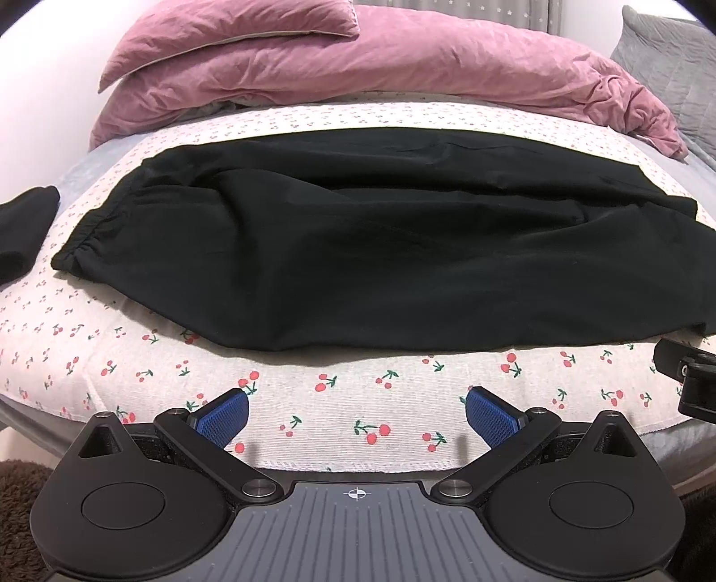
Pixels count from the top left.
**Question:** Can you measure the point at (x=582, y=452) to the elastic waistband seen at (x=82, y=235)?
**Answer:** 0.450 m

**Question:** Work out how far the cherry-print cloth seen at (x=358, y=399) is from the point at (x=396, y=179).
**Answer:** 0.221 m

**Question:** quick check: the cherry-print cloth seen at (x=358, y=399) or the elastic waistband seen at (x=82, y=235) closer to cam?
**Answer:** The cherry-print cloth

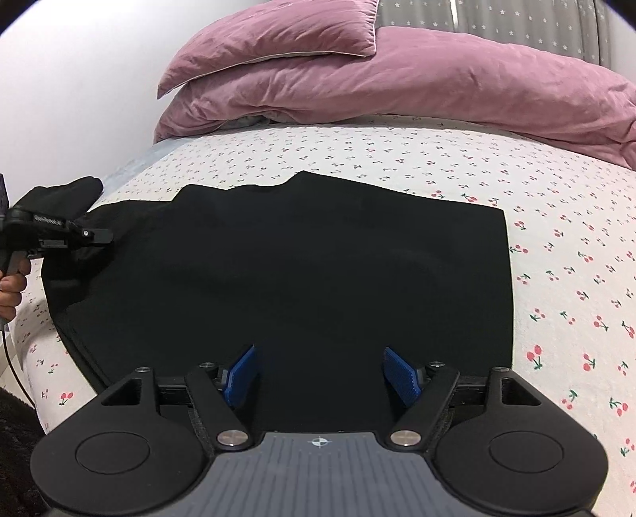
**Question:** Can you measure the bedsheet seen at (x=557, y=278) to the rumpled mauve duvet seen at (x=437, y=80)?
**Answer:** 0.459 m

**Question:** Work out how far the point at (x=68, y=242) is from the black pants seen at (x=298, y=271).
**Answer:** 0.233 m

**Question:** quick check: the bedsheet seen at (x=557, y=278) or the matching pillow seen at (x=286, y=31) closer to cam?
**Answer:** The bedsheet

